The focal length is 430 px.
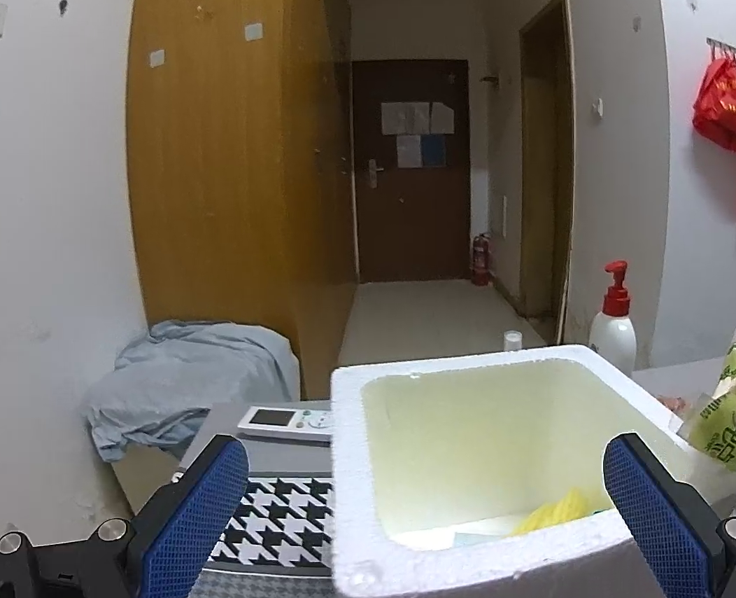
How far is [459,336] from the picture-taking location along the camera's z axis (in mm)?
2684

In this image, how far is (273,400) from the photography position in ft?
4.191

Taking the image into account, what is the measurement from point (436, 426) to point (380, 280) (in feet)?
12.384

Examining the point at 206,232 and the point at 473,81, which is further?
the point at 473,81

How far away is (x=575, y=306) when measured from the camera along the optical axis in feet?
6.662

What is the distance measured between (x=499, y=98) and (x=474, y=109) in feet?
1.565

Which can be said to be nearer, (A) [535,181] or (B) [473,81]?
(A) [535,181]

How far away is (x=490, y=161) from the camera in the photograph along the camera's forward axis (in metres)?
3.575

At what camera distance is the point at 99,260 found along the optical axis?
1.184 meters

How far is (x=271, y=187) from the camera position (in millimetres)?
1329

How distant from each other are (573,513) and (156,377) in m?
1.220

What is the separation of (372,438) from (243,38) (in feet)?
4.551

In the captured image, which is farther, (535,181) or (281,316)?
(535,181)

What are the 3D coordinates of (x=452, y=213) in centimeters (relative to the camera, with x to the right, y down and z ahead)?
(75.9, -78.7, 383.3)

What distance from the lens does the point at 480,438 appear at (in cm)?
27.9

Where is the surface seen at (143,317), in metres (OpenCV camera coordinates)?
(-0.848, 0.063, 1.464)

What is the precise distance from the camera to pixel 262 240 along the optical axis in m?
1.382

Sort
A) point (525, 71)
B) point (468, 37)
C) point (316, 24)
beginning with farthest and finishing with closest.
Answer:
1. point (468, 37)
2. point (525, 71)
3. point (316, 24)

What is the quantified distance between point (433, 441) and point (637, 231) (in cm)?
152.3

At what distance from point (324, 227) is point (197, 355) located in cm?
107.0

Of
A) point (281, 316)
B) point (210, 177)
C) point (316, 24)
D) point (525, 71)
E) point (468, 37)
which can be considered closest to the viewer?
point (210, 177)

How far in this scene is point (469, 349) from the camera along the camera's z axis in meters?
2.486

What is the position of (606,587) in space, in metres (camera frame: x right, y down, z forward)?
(0.089, 0.113, 0.121)
